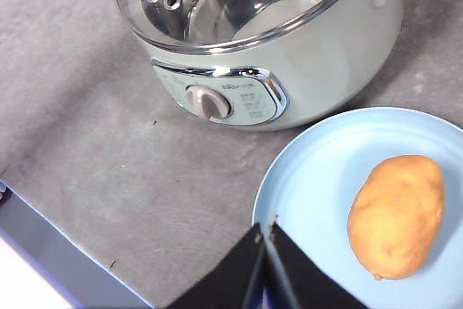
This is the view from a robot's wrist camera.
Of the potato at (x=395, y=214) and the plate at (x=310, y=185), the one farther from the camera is the plate.
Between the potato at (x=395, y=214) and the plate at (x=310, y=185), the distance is 10 centimetres.
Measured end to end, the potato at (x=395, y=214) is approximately 9 centimetres.
